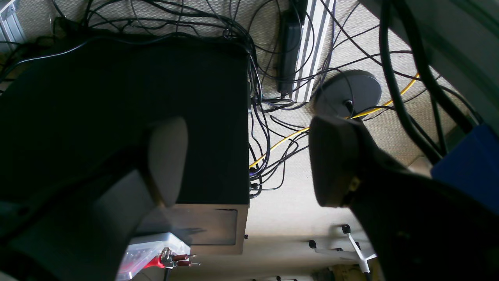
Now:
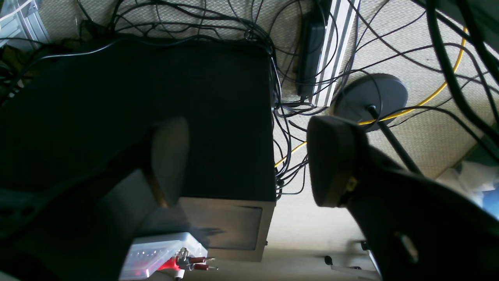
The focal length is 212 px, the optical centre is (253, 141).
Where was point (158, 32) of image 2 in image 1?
[135, 29]
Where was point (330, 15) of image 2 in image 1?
[307, 15]
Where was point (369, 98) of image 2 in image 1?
[346, 93]
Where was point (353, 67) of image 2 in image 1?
[331, 64]
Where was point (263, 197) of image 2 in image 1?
[237, 200]
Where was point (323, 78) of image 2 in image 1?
[302, 75]
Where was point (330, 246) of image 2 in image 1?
[313, 231]
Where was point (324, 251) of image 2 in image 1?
[308, 236]
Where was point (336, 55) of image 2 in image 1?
[313, 52]
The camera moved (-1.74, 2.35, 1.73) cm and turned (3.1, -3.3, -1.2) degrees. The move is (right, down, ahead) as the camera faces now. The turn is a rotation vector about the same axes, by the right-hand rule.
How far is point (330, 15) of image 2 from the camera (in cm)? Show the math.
Same point in image 1: (307, 15)
Lens distortion: small
Corrected for the turn = (307, 15) rotated by (-3.1, 3.3, 1.2) degrees = (321, 29)
Parallax in y = 29 - 15 = 14 px
Pixels from centre = 29 - 141 = -112 px
Depth = (focal length * move down - pixels from centre * move ahead) / parallax = (212 * 2.35 - (-112) * 1.73) / 14 = (498.2 - (-193.76)) / 14 = 691.96 / 14 = 49.4 cm
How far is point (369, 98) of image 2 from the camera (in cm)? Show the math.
Same point in image 1: (346, 93)
Lens distortion: small
Corrected for the turn = (346, 93) rotated by (-3.1, 3.3, 1.2) degrees = (361, 106)
Parallax in x = 361 - 369 = -8 px, too small to triangulate
Depth by eye ≈ 65.8 cm
